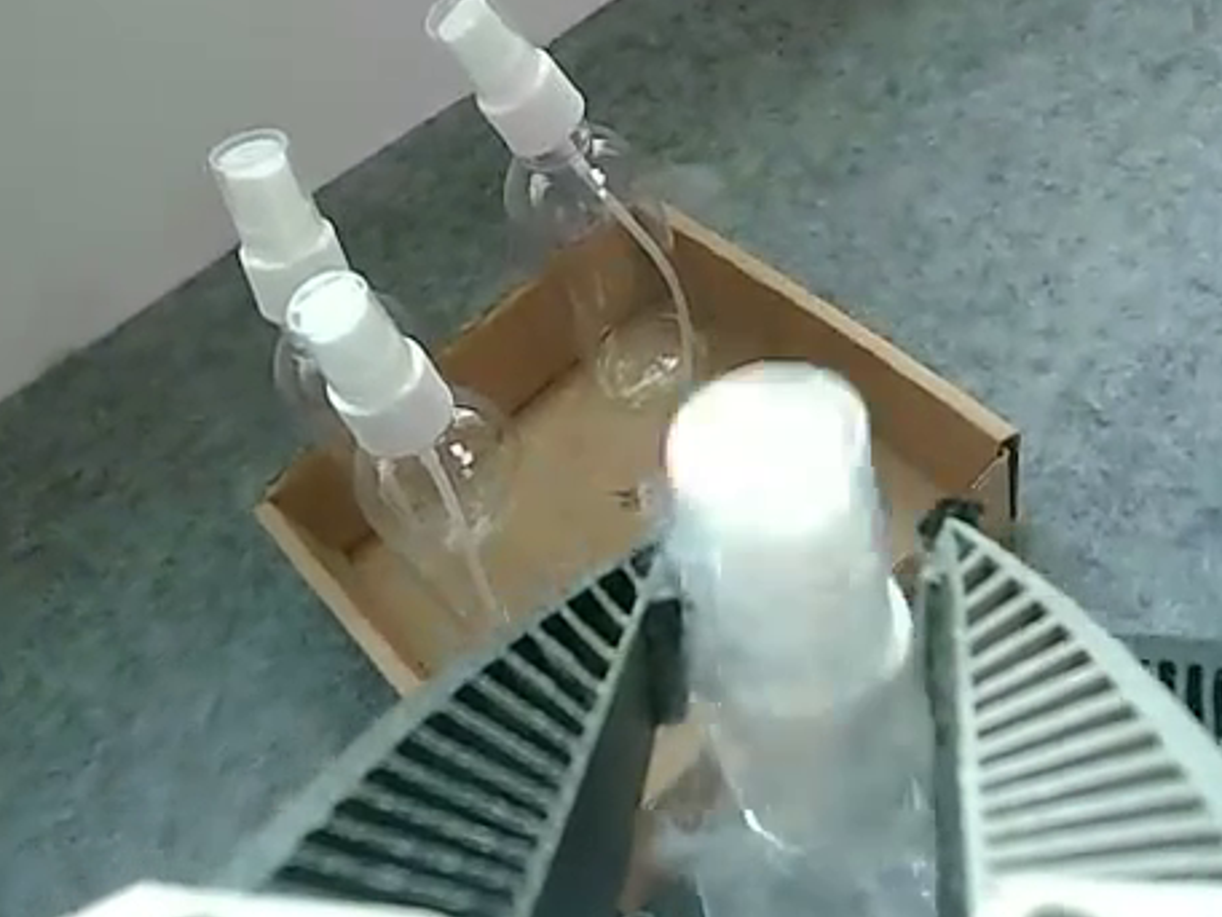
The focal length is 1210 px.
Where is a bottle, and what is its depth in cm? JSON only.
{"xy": [580, 207], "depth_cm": 33.1}
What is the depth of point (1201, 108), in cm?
41.4
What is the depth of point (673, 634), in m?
0.13
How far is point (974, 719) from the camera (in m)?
0.10
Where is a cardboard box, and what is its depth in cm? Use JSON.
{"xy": [593, 449], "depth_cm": 37.5}
